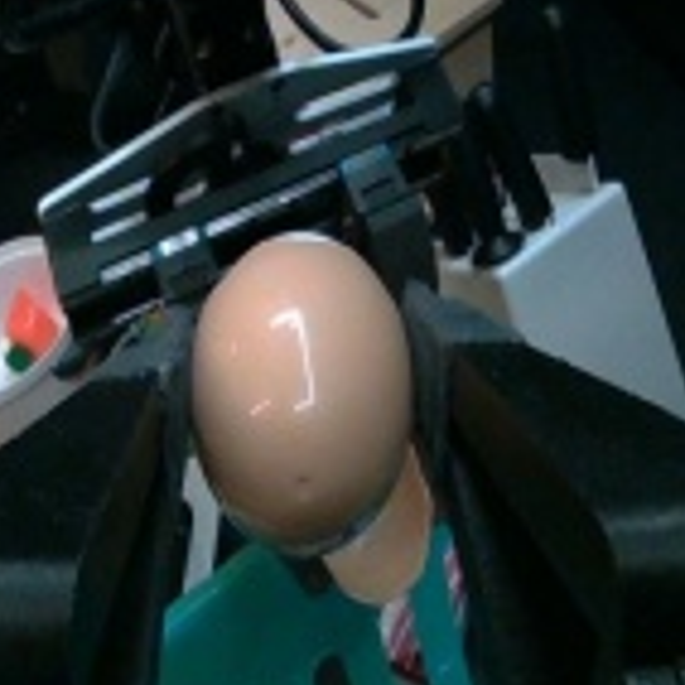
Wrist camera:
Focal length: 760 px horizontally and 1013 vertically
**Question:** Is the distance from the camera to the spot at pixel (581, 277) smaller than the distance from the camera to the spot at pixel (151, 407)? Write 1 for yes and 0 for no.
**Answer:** 0

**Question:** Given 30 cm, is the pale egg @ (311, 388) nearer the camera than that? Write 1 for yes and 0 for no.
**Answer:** 1

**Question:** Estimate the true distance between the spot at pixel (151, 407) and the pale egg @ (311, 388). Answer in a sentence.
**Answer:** It comes to 2.5 cm.

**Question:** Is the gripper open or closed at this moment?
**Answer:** Partly open, closed around an object

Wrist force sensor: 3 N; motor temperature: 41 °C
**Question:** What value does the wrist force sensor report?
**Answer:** 3 N

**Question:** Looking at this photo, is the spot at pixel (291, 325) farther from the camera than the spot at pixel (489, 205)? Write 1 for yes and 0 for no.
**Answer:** 0

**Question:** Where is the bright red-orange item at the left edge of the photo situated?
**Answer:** It is in a pale, rounded container, next to a small dark green item.

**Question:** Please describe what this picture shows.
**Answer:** A dark two-fingered gripper holds a glossy, light brown egg-shaped object above a cluttered area containing a green surface, a pale container and a white box-like item.

